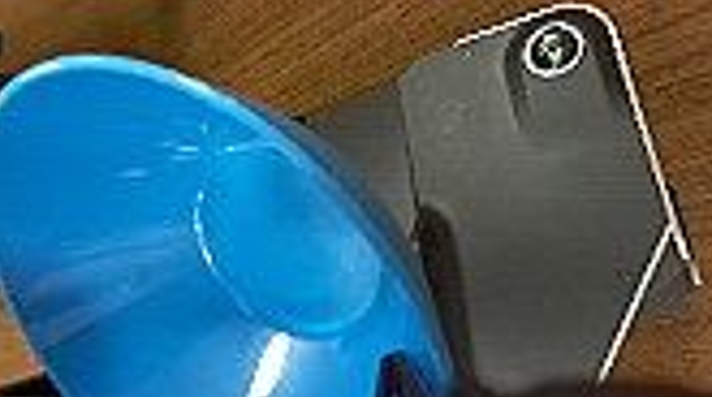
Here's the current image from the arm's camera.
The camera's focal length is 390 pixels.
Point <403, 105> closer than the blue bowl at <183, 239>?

nope

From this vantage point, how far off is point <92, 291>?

6.2 inches

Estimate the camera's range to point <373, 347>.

6.2 inches

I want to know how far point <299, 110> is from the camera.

31.0 inches

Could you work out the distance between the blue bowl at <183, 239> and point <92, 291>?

1.6 inches

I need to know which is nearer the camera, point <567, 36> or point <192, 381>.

point <192, 381>

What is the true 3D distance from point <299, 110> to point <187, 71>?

14.1 inches

